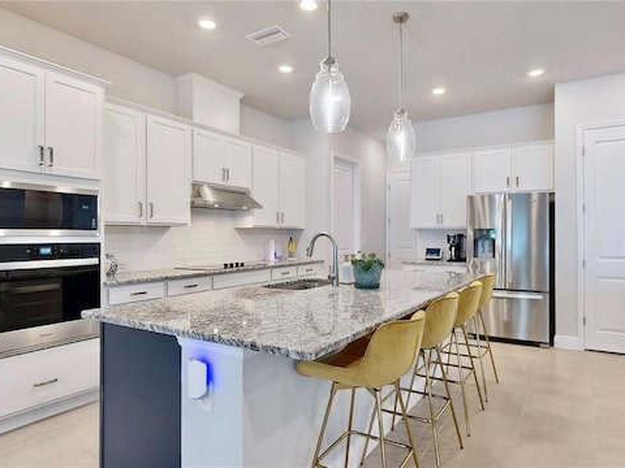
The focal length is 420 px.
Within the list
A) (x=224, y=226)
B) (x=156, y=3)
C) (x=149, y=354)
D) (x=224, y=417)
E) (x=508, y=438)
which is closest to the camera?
(x=224, y=417)

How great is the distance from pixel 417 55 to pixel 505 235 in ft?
7.28

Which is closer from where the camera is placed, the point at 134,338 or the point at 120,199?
the point at 134,338

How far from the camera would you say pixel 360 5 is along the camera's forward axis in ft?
9.66

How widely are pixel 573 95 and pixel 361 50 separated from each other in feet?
7.96

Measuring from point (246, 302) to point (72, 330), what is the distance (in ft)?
5.28

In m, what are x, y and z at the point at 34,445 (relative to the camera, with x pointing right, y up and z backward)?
(-1.61, -1.23, -2.54)

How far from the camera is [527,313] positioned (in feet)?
14.7

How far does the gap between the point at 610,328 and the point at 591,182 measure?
1.51 meters

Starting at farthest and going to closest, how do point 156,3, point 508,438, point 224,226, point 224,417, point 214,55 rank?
point 224,226 → point 214,55 → point 156,3 → point 508,438 → point 224,417

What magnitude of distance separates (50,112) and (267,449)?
2589 mm

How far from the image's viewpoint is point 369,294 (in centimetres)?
237

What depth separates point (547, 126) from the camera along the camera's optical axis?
5079 millimetres

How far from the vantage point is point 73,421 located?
2.83 metres

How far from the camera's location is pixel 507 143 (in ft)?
17.5

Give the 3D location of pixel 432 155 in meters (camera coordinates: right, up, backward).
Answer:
(1.60, 1.04, -5.44)

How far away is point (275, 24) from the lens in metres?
3.23

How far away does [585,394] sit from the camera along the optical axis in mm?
3045

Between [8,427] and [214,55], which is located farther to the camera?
[214,55]

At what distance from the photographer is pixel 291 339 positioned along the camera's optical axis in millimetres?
1334

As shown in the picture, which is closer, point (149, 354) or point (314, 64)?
point (149, 354)

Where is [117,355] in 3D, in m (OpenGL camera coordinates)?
(-0.86, -0.54, -1.91)

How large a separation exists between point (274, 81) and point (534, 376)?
12.3 feet
